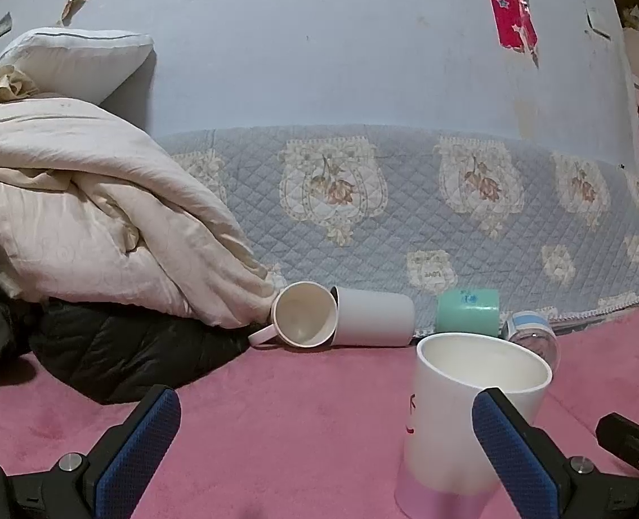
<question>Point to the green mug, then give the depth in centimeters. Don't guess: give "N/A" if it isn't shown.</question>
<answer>(469, 309), 44 cm</answer>
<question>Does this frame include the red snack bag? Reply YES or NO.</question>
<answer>NO</answer>
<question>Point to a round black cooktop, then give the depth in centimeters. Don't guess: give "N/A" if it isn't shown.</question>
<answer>N/A</answer>
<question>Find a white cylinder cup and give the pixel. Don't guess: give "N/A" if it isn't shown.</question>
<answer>(374, 317)</answer>
